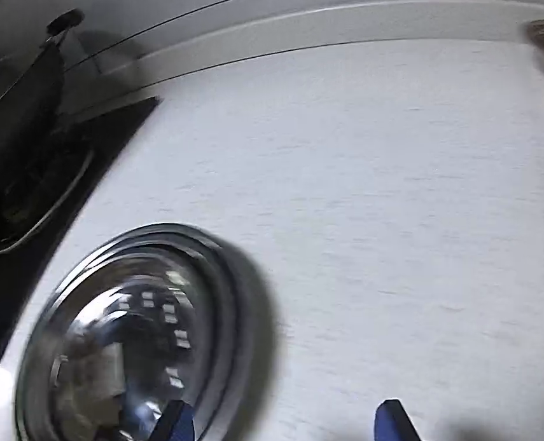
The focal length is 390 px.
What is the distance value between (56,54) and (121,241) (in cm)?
30.9

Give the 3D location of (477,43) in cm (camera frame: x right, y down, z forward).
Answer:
(22.7, -21.7, 37.3)

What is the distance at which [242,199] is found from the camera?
0.307 m

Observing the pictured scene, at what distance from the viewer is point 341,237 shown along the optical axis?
0.247 meters

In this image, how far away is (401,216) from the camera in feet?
0.796

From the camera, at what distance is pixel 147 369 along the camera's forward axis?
0.715 feet

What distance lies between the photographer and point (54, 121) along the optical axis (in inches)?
17.64

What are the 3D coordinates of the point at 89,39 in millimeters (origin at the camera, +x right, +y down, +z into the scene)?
(-295, -317, 553)

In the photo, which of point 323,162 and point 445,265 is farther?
point 323,162

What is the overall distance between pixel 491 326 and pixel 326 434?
0.338 feet

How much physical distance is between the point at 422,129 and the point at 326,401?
22.2cm

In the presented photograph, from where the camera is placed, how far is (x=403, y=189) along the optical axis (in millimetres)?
258

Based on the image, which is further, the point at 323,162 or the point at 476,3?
the point at 476,3

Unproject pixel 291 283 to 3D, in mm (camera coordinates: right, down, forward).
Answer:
(12, 38, 237)

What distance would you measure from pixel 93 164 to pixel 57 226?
0.102 meters

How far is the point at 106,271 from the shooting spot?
11.03 inches

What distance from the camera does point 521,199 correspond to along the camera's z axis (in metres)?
0.221

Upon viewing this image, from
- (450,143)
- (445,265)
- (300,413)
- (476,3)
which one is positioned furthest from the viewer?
(476,3)

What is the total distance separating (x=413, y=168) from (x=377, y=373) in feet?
0.502

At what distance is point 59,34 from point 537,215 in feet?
1.850

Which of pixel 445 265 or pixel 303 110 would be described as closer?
pixel 445 265

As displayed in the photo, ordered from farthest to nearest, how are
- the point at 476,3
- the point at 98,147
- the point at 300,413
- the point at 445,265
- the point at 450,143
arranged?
1. the point at 98,147
2. the point at 476,3
3. the point at 450,143
4. the point at 445,265
5. the point at 300,413

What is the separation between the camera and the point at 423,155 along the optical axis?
274 mm
